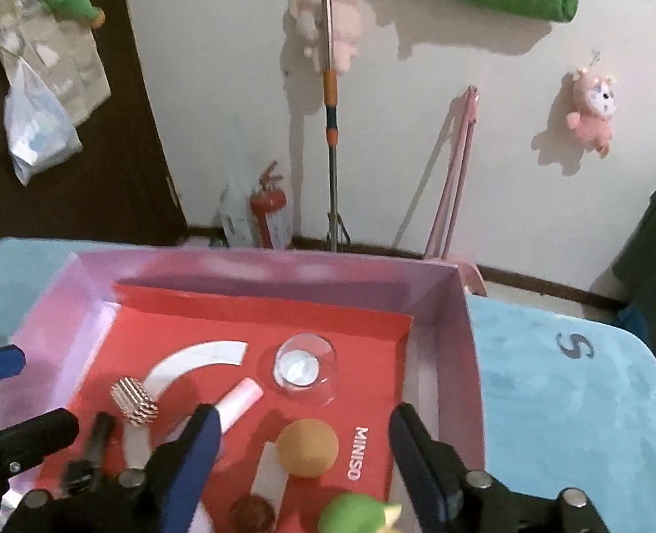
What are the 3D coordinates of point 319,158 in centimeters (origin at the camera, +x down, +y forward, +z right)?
(-36.1, 113.5, -2.3)

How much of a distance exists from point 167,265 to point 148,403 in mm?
107

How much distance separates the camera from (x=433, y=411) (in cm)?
21.5

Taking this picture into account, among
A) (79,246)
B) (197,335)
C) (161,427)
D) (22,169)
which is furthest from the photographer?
(22,169)

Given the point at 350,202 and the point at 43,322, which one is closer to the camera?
the point at 43,322

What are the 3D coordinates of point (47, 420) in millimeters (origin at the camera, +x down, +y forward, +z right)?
(58, 98, -114)

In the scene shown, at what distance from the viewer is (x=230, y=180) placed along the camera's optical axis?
1.267m

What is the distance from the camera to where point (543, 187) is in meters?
0.979

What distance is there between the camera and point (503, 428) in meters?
0.207

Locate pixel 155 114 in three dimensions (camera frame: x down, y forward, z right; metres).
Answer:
(-0.592, 1.106, -0.616)

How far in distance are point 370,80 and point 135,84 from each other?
0.779 m

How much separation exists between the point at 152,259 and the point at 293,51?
90.3 cm

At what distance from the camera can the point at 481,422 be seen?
14.6cm

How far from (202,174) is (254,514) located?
130.5cm

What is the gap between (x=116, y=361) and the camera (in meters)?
0.247

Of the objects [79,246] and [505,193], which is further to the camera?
[505,193]

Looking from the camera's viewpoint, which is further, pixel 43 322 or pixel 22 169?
pixel 22 169

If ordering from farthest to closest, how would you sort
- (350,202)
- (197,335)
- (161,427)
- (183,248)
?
(350,202), (197,335), (183,248), (161,427)

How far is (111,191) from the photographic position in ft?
3.250

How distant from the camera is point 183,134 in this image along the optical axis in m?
1.157

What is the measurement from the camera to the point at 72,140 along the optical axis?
2.222 ft

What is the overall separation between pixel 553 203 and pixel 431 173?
0.441 m

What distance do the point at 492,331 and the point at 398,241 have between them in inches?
40.96
